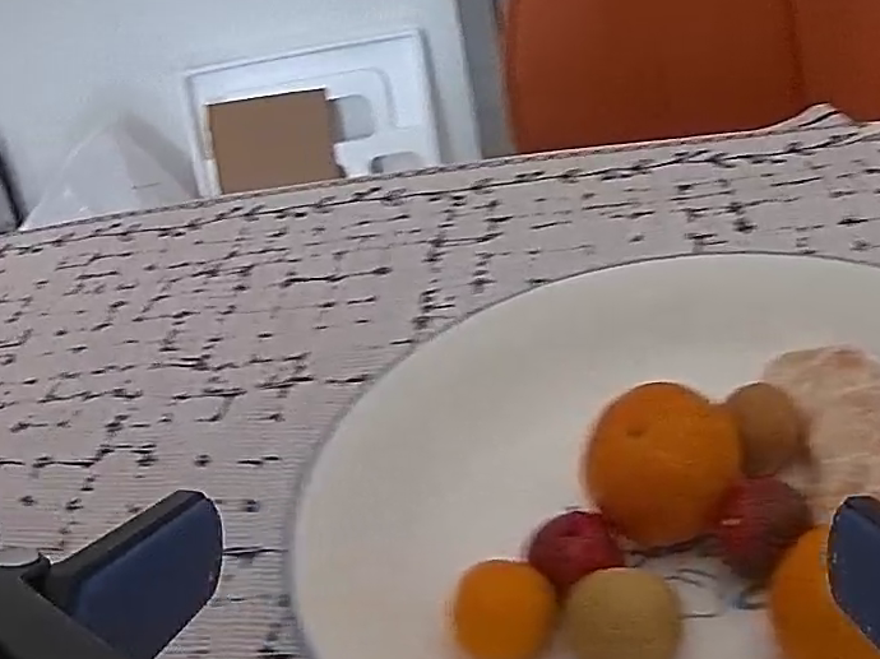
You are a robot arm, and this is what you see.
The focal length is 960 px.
1. A pointer held at the peeled pomelo segment should indicate the small orange at (666, 446). Which way in the image does it aim horizontally, right or left?
A) right
B) left
B) left
2. Suppose the image were accidentally flipped top-to-bottom. On which side of centre would the small orange at (666, 446) then be, right or left?
A) right
B) left
A) right
3. Going by the picture, should the peeled pomelo segment be shifted right or left to make it less off-centre?
A) right
B) left
B) left
4. To look directly at the patterned cloth at (63, 377), should a person facing the camera head-on turn right or left?
A) left
B) right
B) right
5. A vertical line starts at the photo's centre and slides sideways. To reach a side edge without ever crossing the patterned cloth at (63, 377), which way should it slide, right or left?
A) right
B) left
A) right
